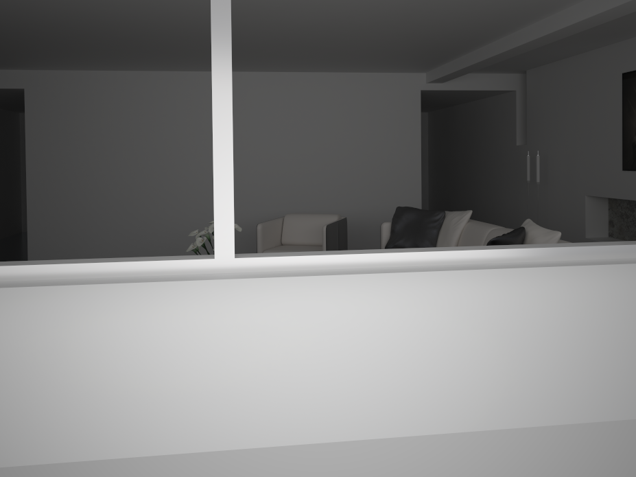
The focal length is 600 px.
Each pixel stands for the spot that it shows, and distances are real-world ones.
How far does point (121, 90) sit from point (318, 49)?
289 centimetres

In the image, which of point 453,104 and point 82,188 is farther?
point 453,104

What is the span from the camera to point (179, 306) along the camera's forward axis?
2.77 m

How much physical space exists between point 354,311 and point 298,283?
297 millimetres

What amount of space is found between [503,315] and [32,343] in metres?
2.17

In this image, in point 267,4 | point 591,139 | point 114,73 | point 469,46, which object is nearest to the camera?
point 267,4

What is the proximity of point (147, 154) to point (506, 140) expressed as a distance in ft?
16.8

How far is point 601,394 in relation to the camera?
10.2 feet

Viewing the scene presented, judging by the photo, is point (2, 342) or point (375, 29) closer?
point (2, 342)

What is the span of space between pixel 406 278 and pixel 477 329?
1.42 ft

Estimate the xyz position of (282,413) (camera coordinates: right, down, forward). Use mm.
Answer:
(-165, 802, 2901)

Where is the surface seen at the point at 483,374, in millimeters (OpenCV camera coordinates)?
(800, 652, 3012)

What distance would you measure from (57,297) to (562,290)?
237 cm

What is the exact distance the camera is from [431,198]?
12.3m

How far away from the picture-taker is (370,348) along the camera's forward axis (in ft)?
9.57

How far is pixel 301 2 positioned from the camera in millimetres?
4359

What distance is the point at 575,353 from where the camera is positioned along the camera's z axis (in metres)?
3.06

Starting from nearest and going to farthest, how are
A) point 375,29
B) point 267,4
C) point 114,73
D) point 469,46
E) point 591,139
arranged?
point 267,4 → point 375,29 → point 469,46 → point 591,139 → point 114,73

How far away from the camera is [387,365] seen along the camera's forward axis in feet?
9.65

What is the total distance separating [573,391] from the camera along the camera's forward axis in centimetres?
309

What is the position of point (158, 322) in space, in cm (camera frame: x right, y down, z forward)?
(-72, 37, 277)

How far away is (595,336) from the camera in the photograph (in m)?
3.07

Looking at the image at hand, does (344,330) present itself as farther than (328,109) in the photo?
No
